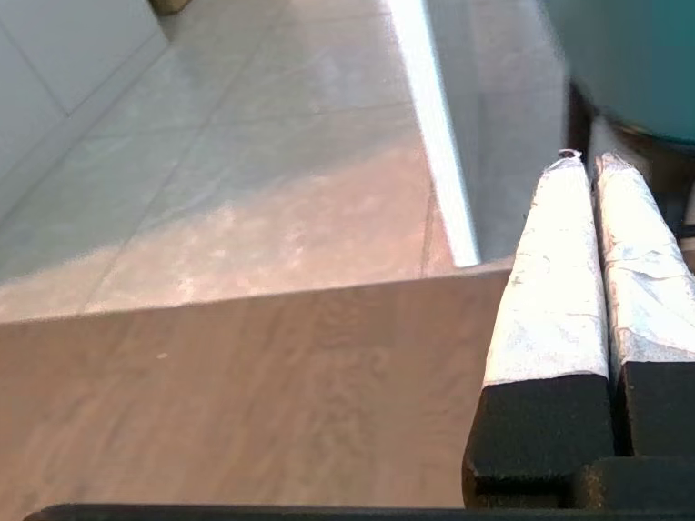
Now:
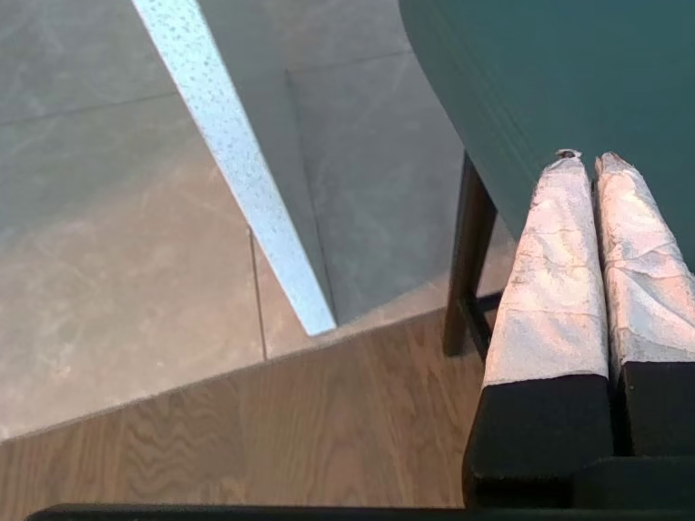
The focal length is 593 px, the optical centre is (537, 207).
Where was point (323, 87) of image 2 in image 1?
[506, 106]
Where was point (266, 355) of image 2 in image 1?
[423, 275]
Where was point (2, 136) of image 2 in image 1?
[290, 123]
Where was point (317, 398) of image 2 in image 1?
[453, 308]
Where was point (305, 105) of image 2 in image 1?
[490, 116]
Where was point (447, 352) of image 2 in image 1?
hidden
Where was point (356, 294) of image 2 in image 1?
[499, 244]
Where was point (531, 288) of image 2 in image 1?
on the gripper
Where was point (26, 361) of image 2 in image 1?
[273, 253]
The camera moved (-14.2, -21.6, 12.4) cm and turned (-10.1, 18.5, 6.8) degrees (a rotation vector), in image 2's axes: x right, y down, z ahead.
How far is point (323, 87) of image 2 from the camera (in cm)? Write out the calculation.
Same point in image 1: (506, 106)
Lens distortion: small
Without the rotation = (506, 106) rotated by (10.1, -18.5, -6.8) degrees = (276, -2)
Parallax in y = -2 - 87 = -89 px
Pixels from centre = -2 - 207 = -209 px
Depth = (focal length · move down - pixels from centre · move ahead) / parallax = (593 · (-21.6) - (-209) · 12.4) / (-89) = (-12808.8 - (-2591.6)) / (-89) = -10217.2 / (-89) = 114.8 cm
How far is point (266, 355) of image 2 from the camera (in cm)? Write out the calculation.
Same point in image 1: (423, 275)
Lens distortion: small
Without the rotation = (423, 275) rotated by (10.1, -18.5, -6.8) degrees = (209, 198)
Parallax in y = 198 - 355 = -157 px
Pixels from centre = 198 - 207 = -9 px
Depth = (focal length · move down - pixels from centre · move ahead) / parallax = (593 · (-21.6) - (-9) · 12.4) / (-157) = (-12808.8 - (-111.6)) / (-157) = -12697.2 / (-157) = 80.9 cm
